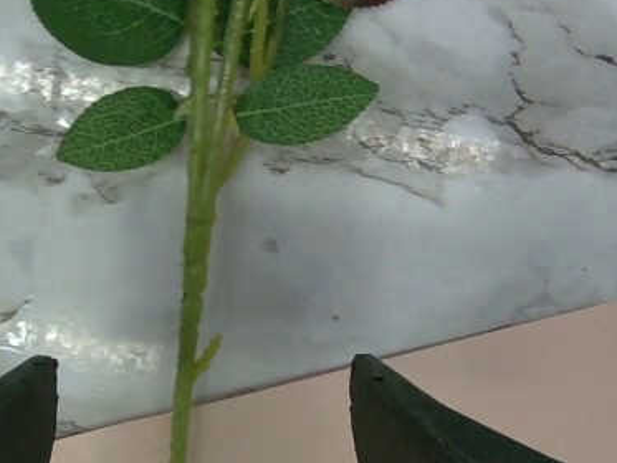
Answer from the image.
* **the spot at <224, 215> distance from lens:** 17.7 cm
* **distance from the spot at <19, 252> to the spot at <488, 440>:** 13.6 cm
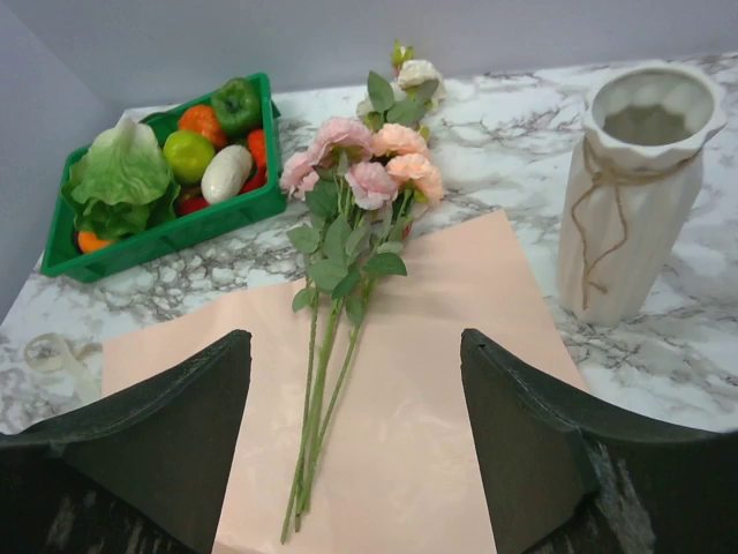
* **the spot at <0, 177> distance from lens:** 71.7 cm
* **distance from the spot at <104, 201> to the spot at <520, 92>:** 54.5 cm
